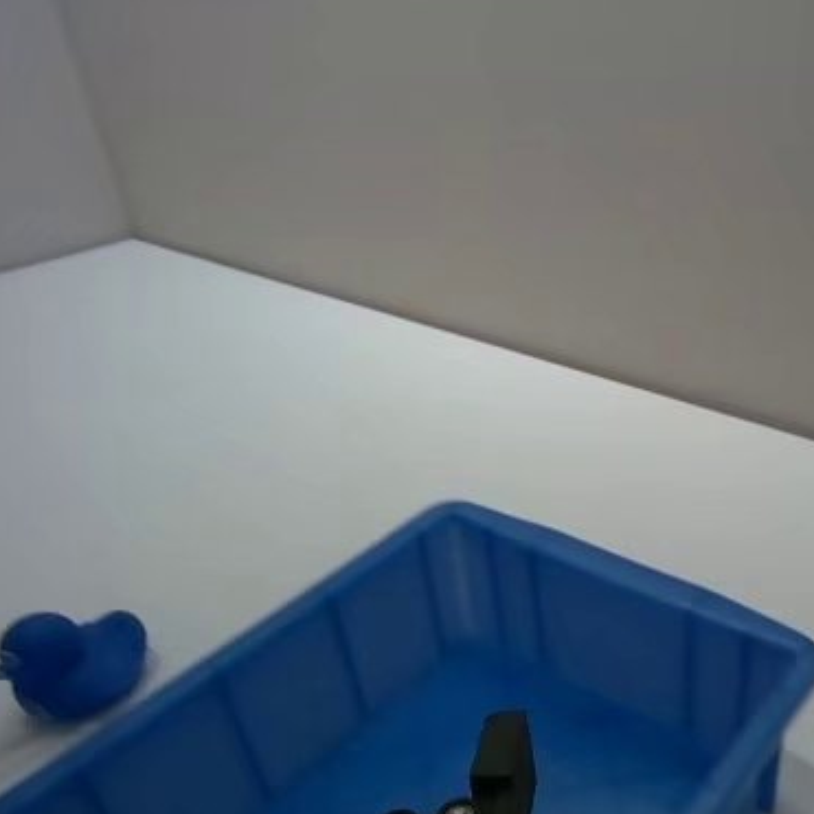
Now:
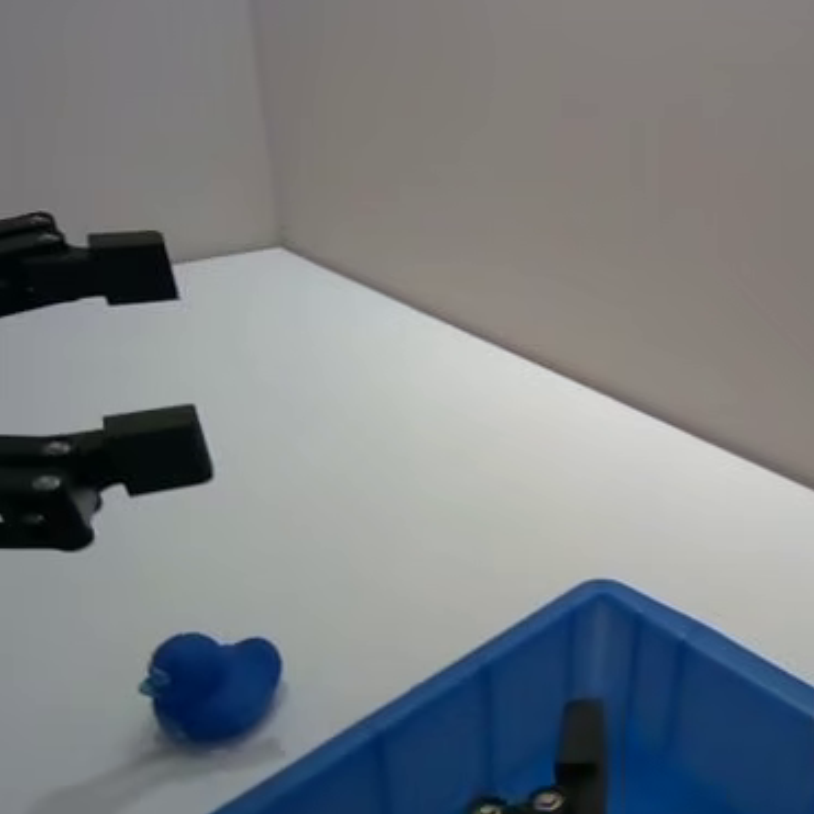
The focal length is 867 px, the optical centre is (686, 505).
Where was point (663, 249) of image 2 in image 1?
[507, 180]
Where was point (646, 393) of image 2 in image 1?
[518, 332]
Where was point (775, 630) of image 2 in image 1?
[653, 537]
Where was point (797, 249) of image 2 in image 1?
[634, 160]
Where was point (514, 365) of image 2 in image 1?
[384, 323]
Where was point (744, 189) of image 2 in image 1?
[573, 107]
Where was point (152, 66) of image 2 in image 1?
out of view
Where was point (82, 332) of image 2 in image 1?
out of view
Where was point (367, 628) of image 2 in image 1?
[241, 592]
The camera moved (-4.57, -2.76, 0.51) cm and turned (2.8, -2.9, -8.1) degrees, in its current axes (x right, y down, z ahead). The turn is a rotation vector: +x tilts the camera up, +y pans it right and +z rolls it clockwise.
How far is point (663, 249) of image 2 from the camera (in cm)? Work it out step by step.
Match in image 1: (507, 180)
Lens distortion: small
Without the rotation = (507, 180) rotated by (-2.8, 2.9, 8.1) degrees = (598, 211)
Disparity in x = 598 - 663 = -65 px
Pixels from centre = 598 - 686 = -88 px
Depth = (focal length * move right - pixels from centre * move ahead) / disparity = (867 * (-4.57) - (-88) * 0.51) / (-65) = (-3962.19 - (-44.88)) / (-65) = -3917.31 / (-65) = 60.3 cm
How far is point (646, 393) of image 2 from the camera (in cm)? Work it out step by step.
Match in image 1: (518, 332)
Lens distortion: small
Without the rotation = (518, 332) rotated by (-2.8, 2.9, 8.1) degrees = (587, 358)
Disparity in x = 587 - 646 = -59 px
Pixels from centre = 587 - 686 = -99 px
Depth = (focal length * move right - pixels from centre * move ahead) / disparity = (867 * (-4.57) - (-99) * 0.51) / (-59) = (-3962.19 - (-50.49)) / (-59) = -3911.7 / (-59) = 66.3 cm
